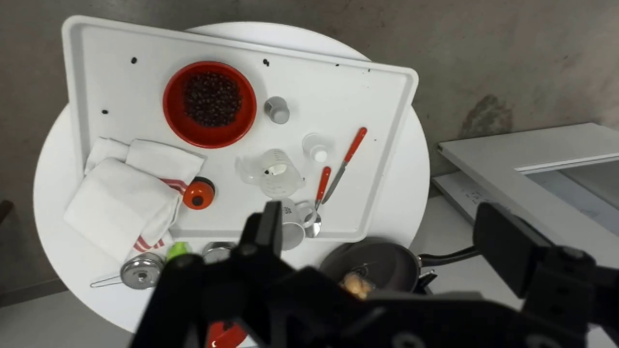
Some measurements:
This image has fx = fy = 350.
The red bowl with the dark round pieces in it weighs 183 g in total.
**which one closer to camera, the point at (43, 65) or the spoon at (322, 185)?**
spoon at (322, 185)

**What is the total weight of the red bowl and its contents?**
183 g

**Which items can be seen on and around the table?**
Tray, bowl, cloth, red-handled utensils, clear pitcher, mug, frying pan

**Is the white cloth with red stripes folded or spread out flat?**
The cloth is loosely folded.

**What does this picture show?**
A top-down view of a round white table with a white tray holding a red bowl, a cloth and various kitchen items, with dark gripper parts in the foreground.

